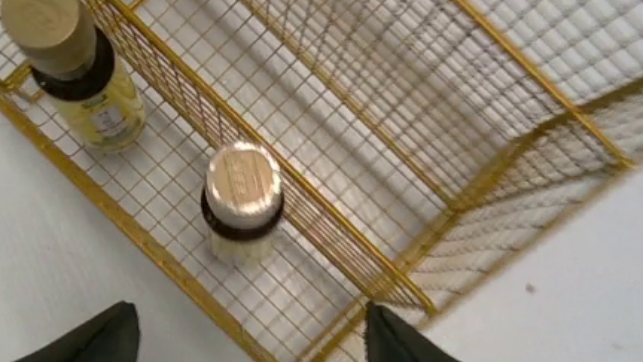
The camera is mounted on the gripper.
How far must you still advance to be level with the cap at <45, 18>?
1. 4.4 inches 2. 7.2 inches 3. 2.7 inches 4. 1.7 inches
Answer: 1. 4.4 inches
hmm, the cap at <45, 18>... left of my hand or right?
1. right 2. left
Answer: 2. left
